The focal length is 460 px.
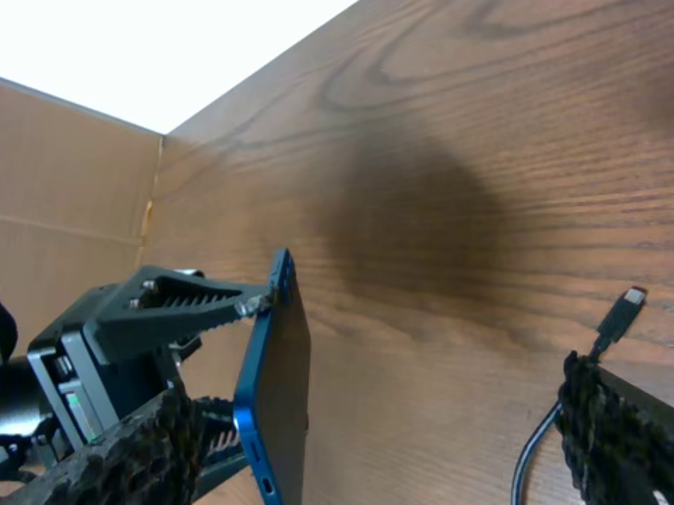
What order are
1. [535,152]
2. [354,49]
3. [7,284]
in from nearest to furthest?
[535,152] → [354,49] → [7,284]

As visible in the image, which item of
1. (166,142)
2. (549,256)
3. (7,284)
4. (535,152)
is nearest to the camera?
(549,256)

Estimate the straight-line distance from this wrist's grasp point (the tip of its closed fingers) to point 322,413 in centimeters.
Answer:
32.2

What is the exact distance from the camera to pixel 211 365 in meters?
0.572

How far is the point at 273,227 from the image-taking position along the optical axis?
20.56 inches

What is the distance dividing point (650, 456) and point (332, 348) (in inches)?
13.79

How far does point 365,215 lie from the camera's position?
1.324 feet

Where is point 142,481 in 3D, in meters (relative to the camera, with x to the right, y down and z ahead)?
(-0.030, 0.036, 0.072)

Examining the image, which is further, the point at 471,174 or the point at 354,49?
the point at 354,49

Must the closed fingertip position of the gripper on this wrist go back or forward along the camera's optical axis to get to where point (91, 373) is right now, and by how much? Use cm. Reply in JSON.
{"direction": "forward", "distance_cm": 10.7}

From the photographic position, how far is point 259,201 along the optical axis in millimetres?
562

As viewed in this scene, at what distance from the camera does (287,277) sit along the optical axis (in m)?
0.268

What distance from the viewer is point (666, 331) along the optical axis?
0.702 feet

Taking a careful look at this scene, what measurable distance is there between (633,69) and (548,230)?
0.103m

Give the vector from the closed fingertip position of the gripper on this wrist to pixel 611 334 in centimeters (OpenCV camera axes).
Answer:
(14.0, 0.9, 13.6)

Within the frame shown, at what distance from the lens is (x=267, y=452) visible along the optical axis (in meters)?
0.167

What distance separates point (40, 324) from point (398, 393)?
2.239 ft

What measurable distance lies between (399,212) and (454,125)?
80mm

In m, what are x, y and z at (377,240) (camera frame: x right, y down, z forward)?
(0.035, -0.010, 0.386)

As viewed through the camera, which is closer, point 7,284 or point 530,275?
point 530,275

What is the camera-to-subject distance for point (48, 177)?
2.594 ft

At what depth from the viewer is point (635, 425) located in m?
0.067

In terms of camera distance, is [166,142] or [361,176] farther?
[166,142]

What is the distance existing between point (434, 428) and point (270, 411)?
16.7 cm

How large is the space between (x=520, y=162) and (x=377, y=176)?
0.451ft

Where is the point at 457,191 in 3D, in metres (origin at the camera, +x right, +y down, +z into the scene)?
(0.089, -0.045, 0.330)

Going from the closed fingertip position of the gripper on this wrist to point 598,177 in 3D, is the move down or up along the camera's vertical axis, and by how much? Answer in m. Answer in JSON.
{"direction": "up", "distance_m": 0.078}
